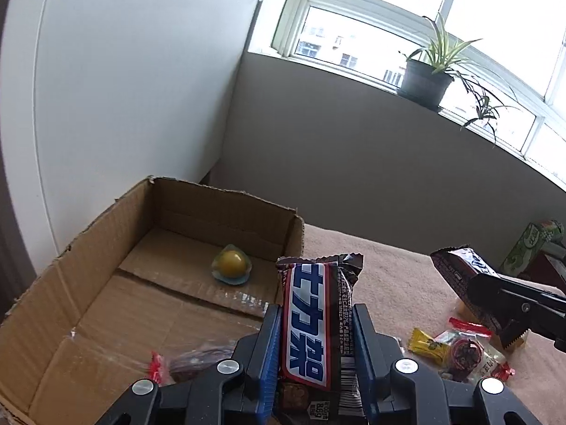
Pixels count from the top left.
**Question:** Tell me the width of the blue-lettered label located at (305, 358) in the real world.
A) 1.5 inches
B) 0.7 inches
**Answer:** B)

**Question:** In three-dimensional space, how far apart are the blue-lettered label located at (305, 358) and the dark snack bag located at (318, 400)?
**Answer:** 0.6 inches

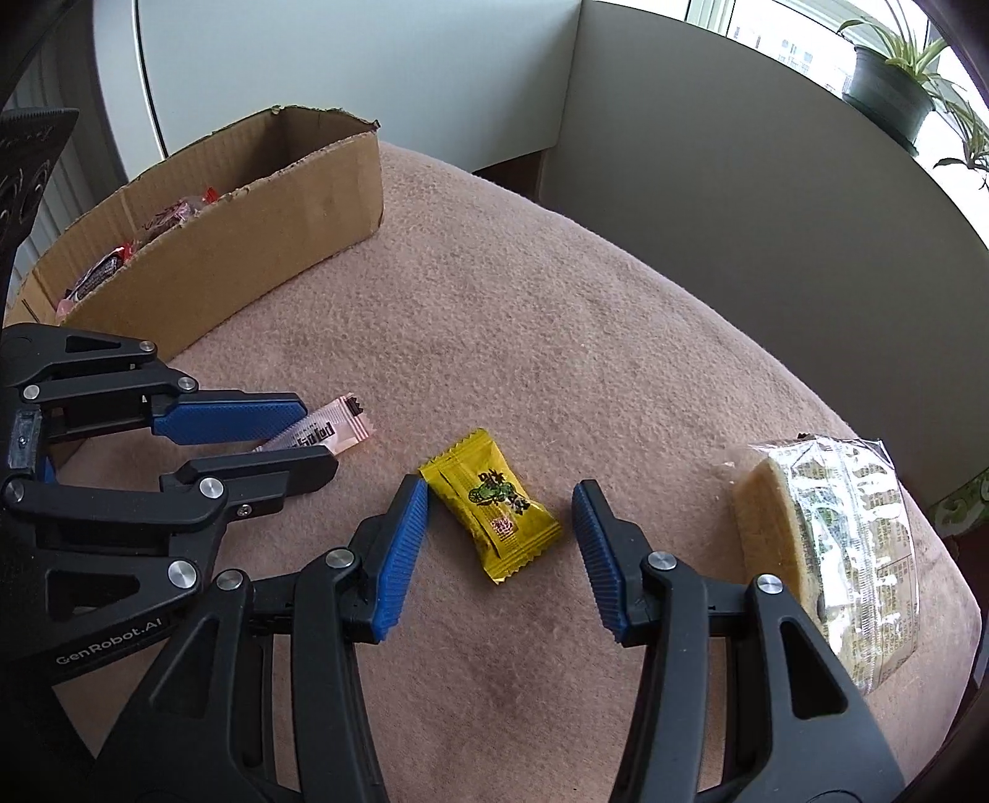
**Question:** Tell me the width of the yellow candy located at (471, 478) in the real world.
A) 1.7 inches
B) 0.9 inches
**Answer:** B)

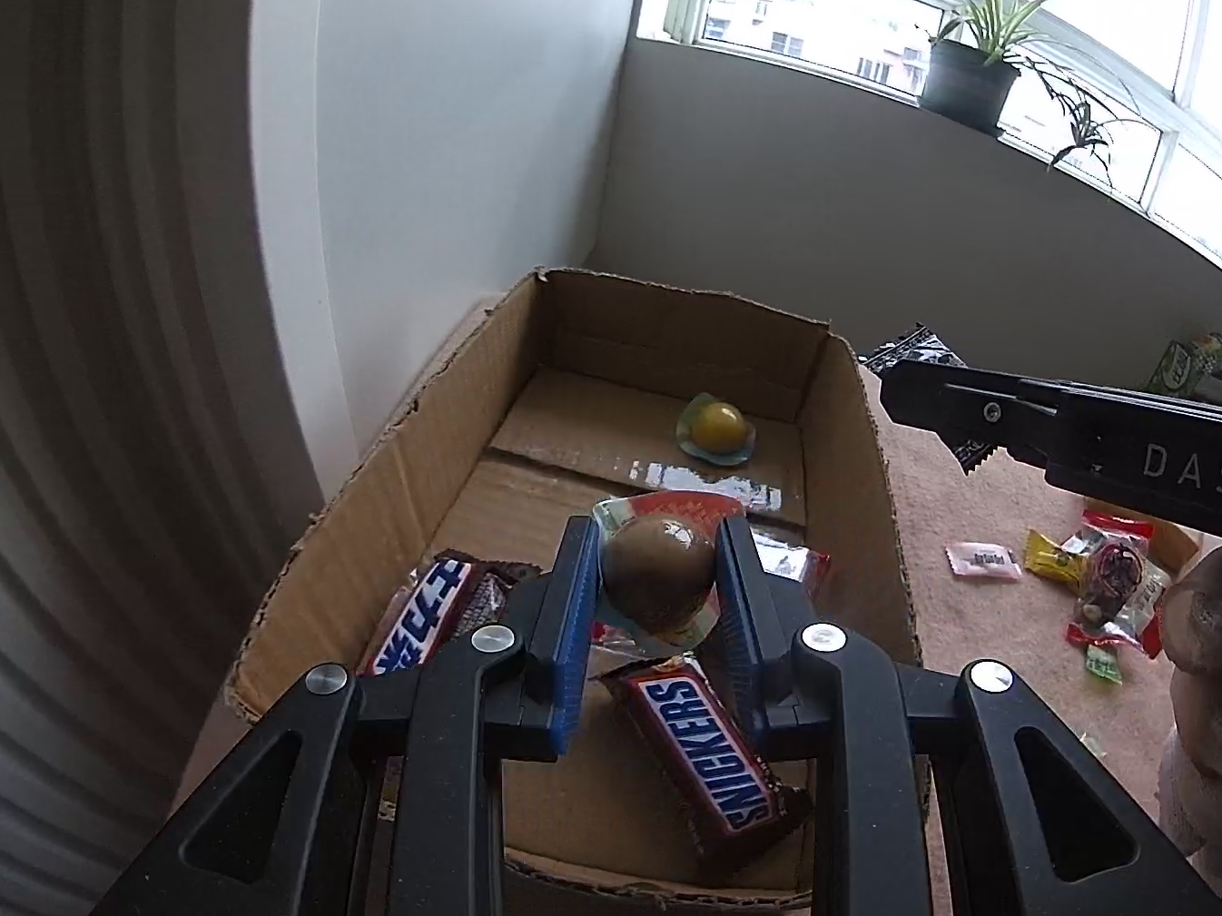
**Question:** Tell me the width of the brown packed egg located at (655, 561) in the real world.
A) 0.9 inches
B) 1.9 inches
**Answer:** A)

